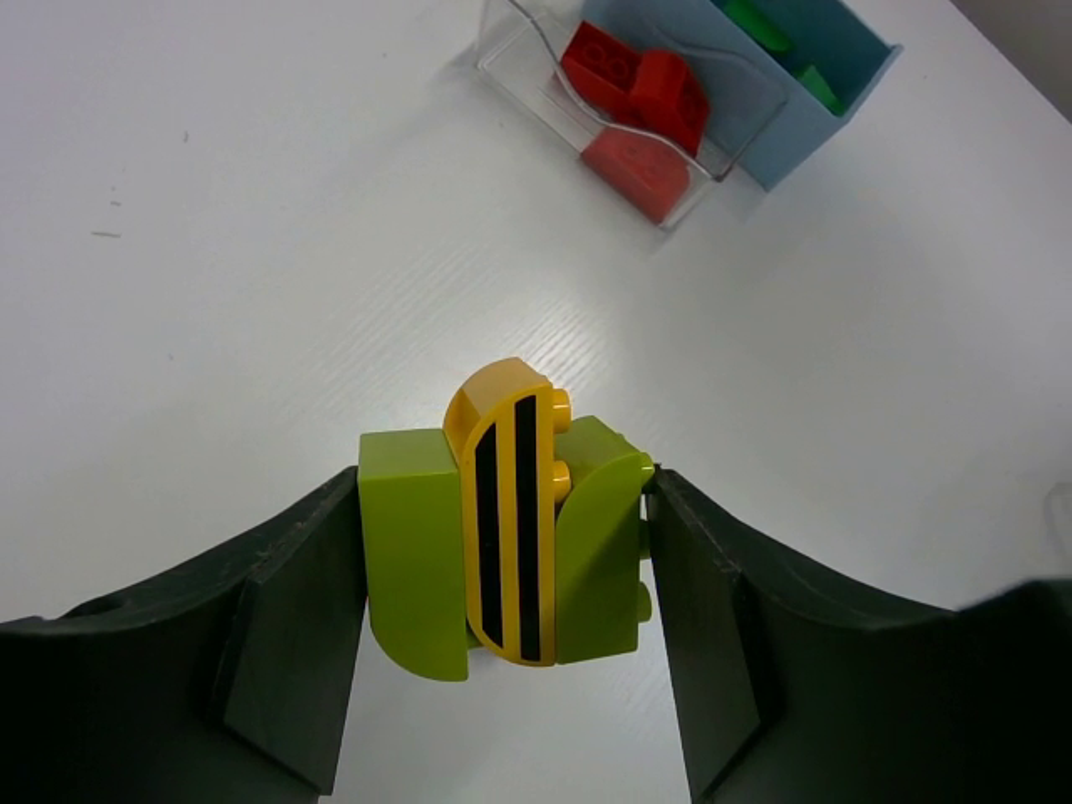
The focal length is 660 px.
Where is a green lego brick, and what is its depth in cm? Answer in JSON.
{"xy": [407, 469], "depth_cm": 12.7}
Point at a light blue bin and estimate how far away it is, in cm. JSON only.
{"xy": [767, 121], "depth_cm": 38.1}
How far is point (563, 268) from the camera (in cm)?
37.1
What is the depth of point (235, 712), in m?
0.078
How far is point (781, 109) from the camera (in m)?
0.368
